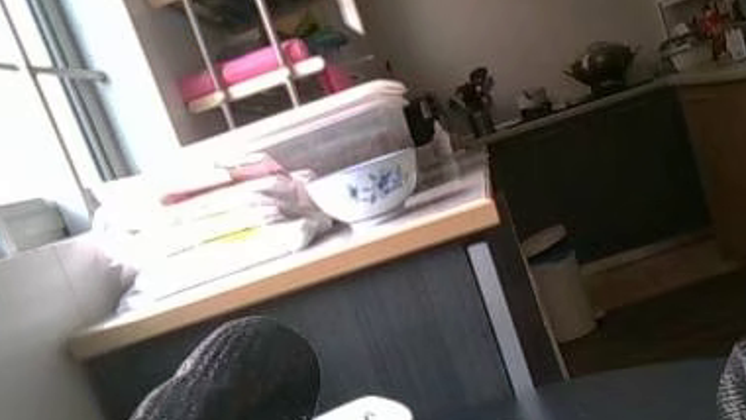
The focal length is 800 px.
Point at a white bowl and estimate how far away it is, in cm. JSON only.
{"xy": [362, 195], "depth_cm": 80.2}
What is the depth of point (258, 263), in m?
0.82
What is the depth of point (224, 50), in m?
1.29
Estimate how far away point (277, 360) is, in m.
0.10
